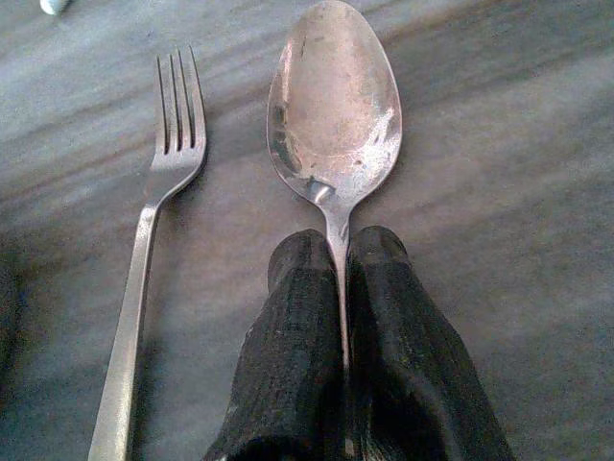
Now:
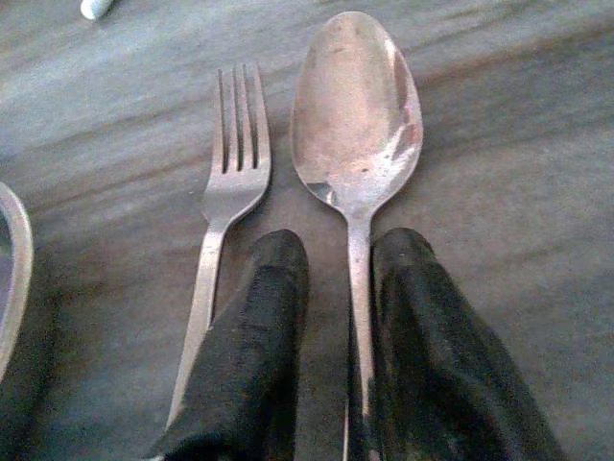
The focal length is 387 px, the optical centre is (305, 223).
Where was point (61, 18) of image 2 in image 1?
[25, 15]
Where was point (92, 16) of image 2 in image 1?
[52, 12]
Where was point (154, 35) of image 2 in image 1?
[110, 26]
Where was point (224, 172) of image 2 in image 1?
[165, 153]
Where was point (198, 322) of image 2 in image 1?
[136, 286]
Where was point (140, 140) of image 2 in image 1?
[95, 129]
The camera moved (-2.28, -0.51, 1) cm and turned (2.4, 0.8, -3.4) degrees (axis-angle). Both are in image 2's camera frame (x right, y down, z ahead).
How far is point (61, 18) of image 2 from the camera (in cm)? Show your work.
In image 1: (25, 15)
Lens distortion: small
Corrected for the turn = (25, 15) rotated by (-2.4, -0.8, 3.4) degrees = (35, 17)
Shift in x = 35 - 61 = -26 px
Pixels from centre = 35 - 305 = -270 px
Depth = (focal length × move right - pixels from centre × move ahead) / shift = (387 × (-2.28) - (-270) × 1) / (-26) = (-882.36 - (-270)) / (-26) = -612.36 / (-26) = 23.6 cm
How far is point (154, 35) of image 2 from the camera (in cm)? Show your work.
In image 1: (110, 26)
Lens distortion: small
Corrected for the turn = (110, 26) rotated by (-2.4, -0.8, 3.4) degrees = (119, 34)
Shift in x = 119 - 154 = -35 px
Pixels from centre = 119 - 305 = -186 px
Depth = (focal length × move right - pixels from centre × move ahead) / shift = (387 × (-2.28) - (-186) × 1) / (-35) = (-882.36 - (-186)) / (-35) = -696.36 / (-35) = 19.9 cm
